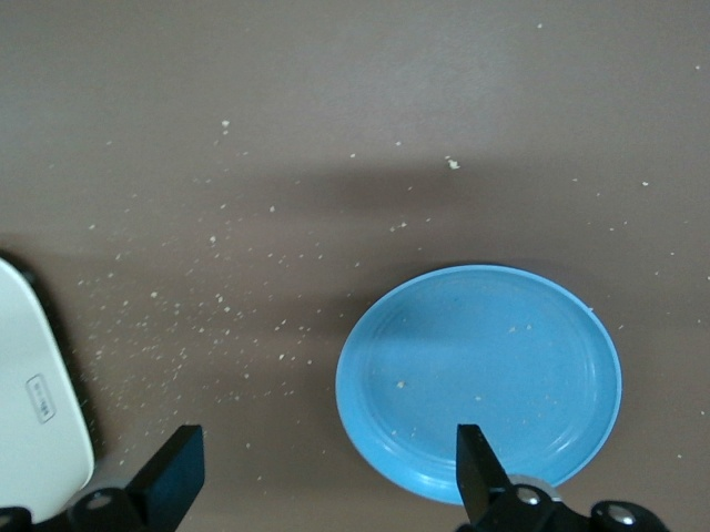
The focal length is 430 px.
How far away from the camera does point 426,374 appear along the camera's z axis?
32.6 centimetres

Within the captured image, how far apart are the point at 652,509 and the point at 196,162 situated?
1.475ft

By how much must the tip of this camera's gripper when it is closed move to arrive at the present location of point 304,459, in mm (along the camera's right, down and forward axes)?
(-37, 102, 208)

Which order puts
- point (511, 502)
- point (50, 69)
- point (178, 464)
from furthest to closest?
point (50, 69) > point (178, 464) > point (511, 502)

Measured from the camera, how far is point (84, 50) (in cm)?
28.7

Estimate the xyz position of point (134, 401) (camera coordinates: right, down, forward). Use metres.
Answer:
(-0.195, 0.114, 0.371)

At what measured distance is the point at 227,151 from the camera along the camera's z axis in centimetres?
29.7

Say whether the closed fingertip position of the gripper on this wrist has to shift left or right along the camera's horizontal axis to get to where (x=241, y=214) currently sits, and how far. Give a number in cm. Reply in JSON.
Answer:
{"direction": "left", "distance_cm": 7.4}

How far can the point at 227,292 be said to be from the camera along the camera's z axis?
330 millimetres

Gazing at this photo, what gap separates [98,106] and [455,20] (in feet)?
0.808

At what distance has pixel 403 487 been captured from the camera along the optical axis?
37.0 cm

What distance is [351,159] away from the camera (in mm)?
290

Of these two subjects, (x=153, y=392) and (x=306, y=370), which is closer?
(x=306, y=370)

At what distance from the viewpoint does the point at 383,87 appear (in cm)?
27.4

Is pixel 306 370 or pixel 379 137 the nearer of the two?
pixel 379 137

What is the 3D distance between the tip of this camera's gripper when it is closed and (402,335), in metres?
0.159

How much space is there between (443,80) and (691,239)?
0.195m

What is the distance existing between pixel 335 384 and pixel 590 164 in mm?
229

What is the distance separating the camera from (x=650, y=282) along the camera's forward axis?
293mm

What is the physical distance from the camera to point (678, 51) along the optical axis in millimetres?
251

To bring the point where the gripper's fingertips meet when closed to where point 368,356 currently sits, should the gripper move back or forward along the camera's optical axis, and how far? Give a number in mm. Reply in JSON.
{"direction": "forward", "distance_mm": 156}

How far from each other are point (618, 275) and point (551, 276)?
1.74 inches

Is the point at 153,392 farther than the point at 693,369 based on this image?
Yes

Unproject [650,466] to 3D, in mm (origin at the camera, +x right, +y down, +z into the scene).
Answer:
(231, 155, 338)

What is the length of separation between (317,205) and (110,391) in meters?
0.250

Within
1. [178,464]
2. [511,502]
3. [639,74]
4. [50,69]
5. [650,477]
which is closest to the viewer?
[511,502]

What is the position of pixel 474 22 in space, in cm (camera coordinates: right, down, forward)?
(7.0, -15.0, 25.8)
